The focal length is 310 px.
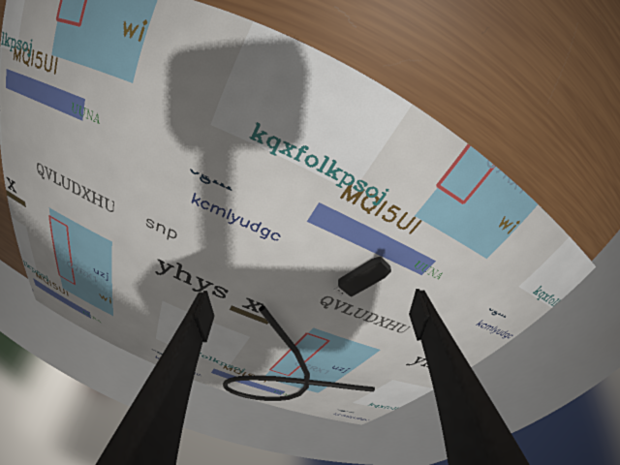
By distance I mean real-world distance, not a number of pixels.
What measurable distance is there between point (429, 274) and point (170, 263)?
0.190 meters

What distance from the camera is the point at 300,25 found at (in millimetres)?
118

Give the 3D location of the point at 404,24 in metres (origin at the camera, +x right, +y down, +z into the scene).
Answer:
(0.044, -0.095, 0.114)

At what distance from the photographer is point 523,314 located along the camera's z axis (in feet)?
0.747

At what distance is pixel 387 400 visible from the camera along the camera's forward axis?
34.0 cm

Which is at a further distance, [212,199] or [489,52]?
[212,199]

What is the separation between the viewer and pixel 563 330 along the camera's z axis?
1590mm

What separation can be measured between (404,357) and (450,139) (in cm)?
21.4

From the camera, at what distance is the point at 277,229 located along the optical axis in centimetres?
18.9

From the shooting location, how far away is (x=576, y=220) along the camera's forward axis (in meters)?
0.166

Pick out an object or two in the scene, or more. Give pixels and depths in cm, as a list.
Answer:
- plug (363, 277): 19.7 cm

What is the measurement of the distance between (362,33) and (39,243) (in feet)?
1.068

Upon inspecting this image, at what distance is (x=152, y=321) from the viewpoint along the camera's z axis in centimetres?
26.8

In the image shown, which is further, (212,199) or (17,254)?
(17,254)

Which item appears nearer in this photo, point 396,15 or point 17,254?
point 396,15

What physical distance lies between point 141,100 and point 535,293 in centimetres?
32.0

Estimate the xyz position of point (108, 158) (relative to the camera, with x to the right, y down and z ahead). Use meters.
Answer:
(-0.129, -0.048, 0.164)

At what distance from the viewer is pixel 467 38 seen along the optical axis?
11.3 centimetres
